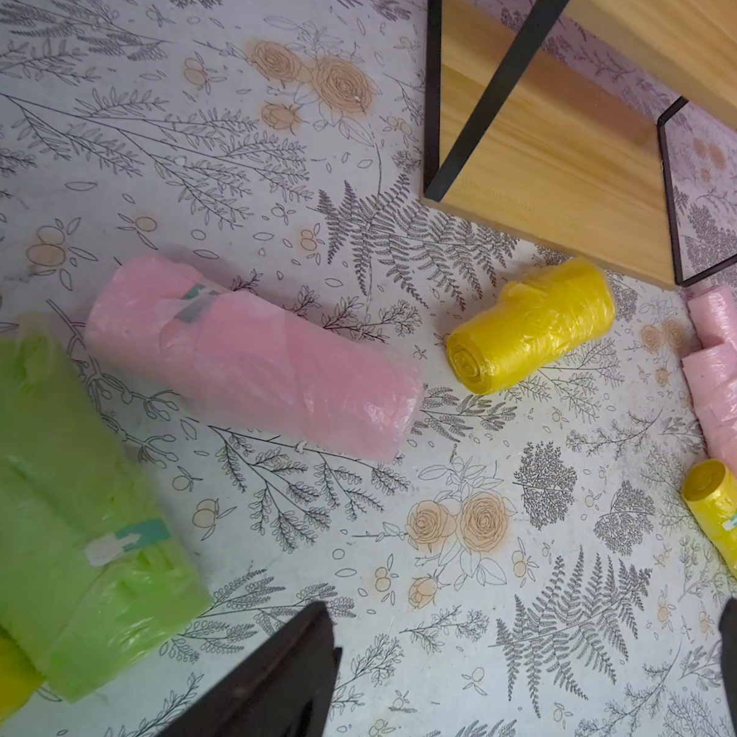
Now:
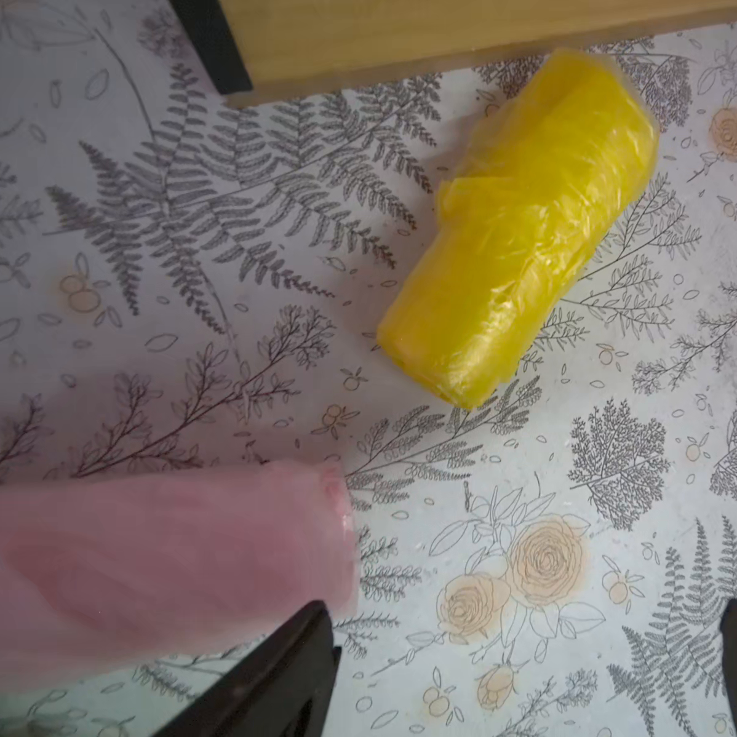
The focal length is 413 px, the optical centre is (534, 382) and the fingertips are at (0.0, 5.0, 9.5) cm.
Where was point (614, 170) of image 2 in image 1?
[592, 317]
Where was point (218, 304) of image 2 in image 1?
[370, 280]
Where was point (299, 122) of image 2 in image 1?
[446, 224]
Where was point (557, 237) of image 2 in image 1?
[559, 329]
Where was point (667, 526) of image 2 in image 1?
[562, 540]
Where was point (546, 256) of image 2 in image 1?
[552, 335]
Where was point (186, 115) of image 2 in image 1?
[397, 195]
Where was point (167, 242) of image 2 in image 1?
[360, 240]
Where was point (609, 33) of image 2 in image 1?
[603, 263]
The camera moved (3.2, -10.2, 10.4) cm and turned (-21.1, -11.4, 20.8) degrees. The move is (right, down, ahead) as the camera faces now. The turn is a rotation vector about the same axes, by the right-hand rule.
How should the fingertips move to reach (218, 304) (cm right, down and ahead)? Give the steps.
Same point in image 1: (370, 280)
Lens distortion: small
Without the rotation = (370, 280) rotated by (21.1, 11.4, -20.8) degrees = (387, 172)
Disparity in x = 387 − 218 = 169 px
Pixels from centre = 387 − 534 = -147 px
Depth = (focal length × move right − pixels from centre × move ahead) ÷ disparity = (413 × 3.2 − (-147) × 10.4) ÷ 169 = (1321.6 − (-1528.8)) ÷ 169 = 2850.4 ÷ 169 = 16.9 cm
Right of the camera ≈ -13.0 cm
Down from the camera ≈ -3.0 cm
Offset = (right, down, depth) − fingertips = (-13.0, -3.0, 16.9) − (0.0, 5.0, 9.5) = (-13.0, -8.0, 7.4) cm
If I closed now, would that point be between the fingertips? no
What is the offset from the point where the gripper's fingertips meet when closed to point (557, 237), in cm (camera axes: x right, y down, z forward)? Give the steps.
Same point in image 1: (559, 329)
Lens distortion: small
Without the rotation = (559, 329) rotated by (21.1, 11.4, -20.8) degrees = (597, 134)
Disparity in y = 134 − 237 = -103 px
Pixels from centre = 134 − 382 = -248 px
Depth = (focal length × move down − pixels from centre × move ahead) ÷ disparity = (413 × (-10.2) − (-248) × 10.4) ÷ (-103) = (-4212.6 − (-2579.2)) ÷ (-103) = -1633.4 ÷ (-103) = 15.9 cm
Right of the camera ≈ 0.8 cm
Down from the camera ≈ -5.2 cm
Offset = (right, down, depth) − fingertips = (0.8, -5.2, 15.9) − (0.0, 5.0, 9.5) = (0.8, -10.2, 6.4) cm
If I closed now, would that point be between the fingertips? no
